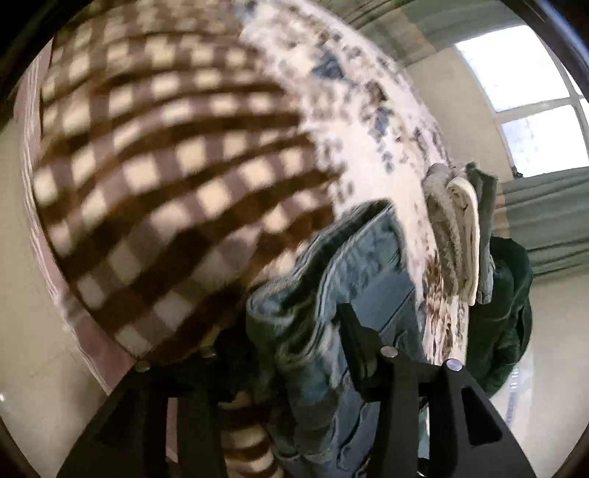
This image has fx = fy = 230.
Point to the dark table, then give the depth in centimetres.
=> I don't see any dark table in this image.
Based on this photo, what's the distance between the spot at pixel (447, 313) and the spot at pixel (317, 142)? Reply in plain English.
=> 53.1 cm or so.
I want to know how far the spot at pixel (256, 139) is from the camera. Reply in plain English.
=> 14.2 cm or so.
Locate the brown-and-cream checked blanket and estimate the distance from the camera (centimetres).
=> (154, 176), 9.6 cm
